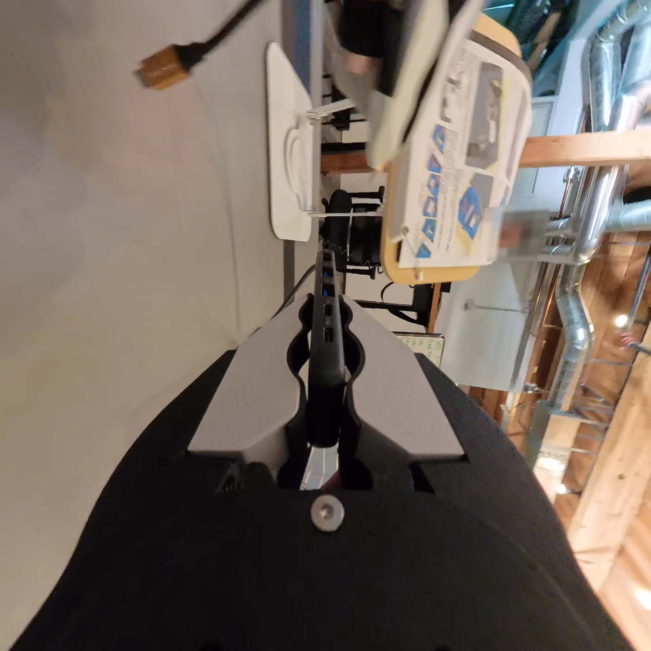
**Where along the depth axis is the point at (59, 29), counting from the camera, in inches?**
The depth is 5.4 in.

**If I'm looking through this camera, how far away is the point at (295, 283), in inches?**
Looks like 19.1 in.

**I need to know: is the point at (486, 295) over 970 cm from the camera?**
no

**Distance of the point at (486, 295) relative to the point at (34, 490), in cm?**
Best guess: 488.4 cm.

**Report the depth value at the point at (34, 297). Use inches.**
5.4 in or so.

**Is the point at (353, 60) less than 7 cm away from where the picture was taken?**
no

